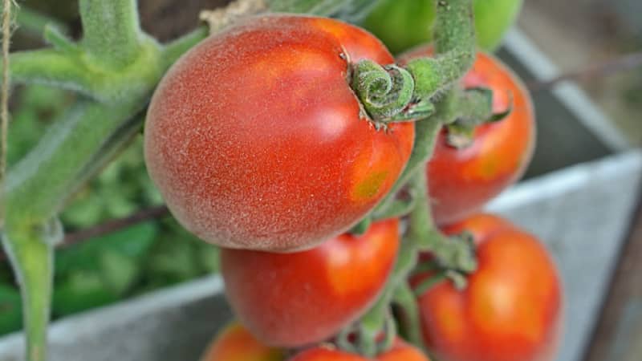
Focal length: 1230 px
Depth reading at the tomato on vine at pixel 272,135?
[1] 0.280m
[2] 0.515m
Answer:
[1] 0.280m
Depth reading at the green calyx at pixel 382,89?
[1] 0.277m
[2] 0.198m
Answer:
[1] 0.277m
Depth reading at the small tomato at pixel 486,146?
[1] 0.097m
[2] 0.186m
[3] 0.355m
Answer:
[3] 0.355m
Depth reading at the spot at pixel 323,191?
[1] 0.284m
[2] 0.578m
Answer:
[1] 0.284m
